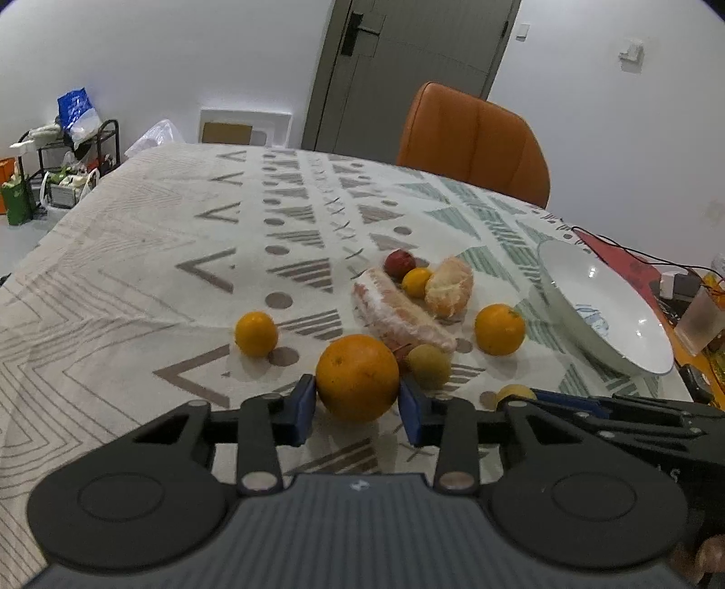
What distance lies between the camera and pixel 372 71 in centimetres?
134.6

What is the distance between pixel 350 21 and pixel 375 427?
66.13 inches

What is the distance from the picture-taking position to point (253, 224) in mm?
276

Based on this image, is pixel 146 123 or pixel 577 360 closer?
pixel 577 360

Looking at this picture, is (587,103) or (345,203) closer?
(345,203)

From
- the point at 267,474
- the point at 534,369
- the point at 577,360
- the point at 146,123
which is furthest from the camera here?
the point at 146,123

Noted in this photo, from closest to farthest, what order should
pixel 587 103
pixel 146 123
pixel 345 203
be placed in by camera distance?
pixel 345 203 < pixel 587 103 < pixel 146 123

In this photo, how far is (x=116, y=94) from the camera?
1.107 m

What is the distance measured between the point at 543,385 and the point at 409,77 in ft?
5.448

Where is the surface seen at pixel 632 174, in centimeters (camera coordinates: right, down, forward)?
(87.1, -40.7, 74.9)

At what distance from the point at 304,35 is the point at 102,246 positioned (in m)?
1.524

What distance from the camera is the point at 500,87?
4.500 feet

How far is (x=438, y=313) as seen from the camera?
23.6cm

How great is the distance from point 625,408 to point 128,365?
28.8 centimetres

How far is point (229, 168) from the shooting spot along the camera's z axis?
1.194 feet

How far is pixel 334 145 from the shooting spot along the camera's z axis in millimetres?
1585

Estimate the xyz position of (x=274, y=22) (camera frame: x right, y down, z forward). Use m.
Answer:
(-0.384, -1.272, 1.097)

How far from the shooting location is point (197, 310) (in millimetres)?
194

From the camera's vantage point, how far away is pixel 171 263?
215mm

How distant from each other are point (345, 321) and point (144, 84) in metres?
1.745

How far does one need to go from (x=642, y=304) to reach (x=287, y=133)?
1.604 meters

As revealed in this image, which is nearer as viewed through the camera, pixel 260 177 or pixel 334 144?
pixel 260 177

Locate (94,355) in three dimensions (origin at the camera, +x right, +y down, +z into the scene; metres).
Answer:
(-0.151, 0.030, 0.146)
